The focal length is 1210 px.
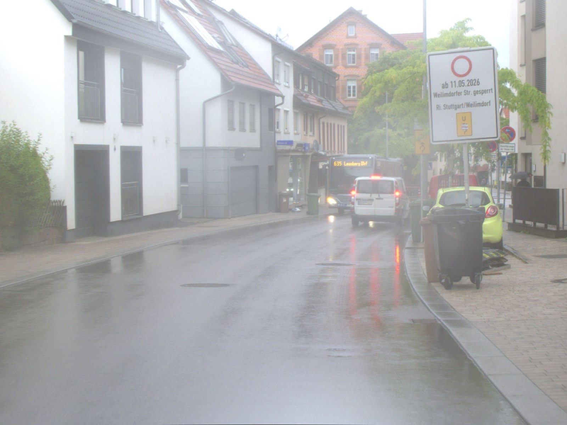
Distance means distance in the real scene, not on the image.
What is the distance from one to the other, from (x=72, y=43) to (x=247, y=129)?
22180mm

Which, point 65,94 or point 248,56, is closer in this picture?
point 65,94

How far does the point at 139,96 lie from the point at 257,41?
82.8 feet

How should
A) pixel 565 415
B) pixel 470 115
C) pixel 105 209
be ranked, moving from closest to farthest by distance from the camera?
pixel 565 415 < pixel 470 115 < pixel 105 209

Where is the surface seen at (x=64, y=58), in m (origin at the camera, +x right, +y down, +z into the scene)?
(-5.67, -3.96, 31.32)

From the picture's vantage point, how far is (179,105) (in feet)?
136

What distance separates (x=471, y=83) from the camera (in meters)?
21.2

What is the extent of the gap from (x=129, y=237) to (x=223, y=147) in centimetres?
1611

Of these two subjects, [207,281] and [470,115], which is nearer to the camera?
[207,281]

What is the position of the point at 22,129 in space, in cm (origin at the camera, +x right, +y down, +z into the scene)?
(-681, -216, 3160)

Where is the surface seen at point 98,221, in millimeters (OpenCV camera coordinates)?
(-5306, 264, 34731)

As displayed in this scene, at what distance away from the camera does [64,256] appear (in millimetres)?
26571

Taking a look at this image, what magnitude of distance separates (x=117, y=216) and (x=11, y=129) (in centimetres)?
470

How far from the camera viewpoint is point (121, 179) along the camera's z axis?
35283mm

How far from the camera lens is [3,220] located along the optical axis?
27378 millimetres

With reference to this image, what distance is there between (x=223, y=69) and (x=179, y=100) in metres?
8.94

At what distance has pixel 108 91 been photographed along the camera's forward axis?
1358 inches

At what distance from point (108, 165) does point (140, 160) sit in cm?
286

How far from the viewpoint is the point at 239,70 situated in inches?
2005

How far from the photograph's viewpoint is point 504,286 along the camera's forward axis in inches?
714

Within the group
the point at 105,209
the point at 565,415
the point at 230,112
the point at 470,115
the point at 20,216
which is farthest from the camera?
the point at 230,112

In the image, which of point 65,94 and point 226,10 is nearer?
point 65,94

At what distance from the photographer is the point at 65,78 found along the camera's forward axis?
31368 millimetres
